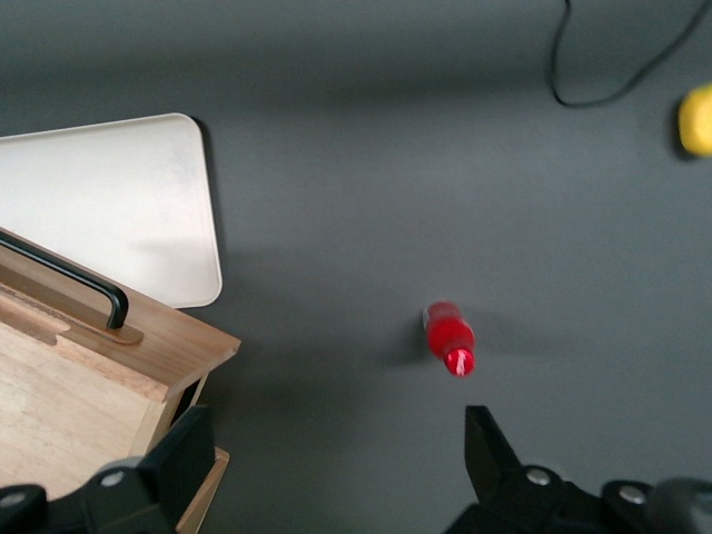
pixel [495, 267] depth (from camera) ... 58.5 cm
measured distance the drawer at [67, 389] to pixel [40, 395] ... 2.2 cm
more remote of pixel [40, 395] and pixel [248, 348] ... Pixel [248, 348]
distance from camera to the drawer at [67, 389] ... 29.4 cm
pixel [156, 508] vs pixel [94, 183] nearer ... Pixel [156, 508]
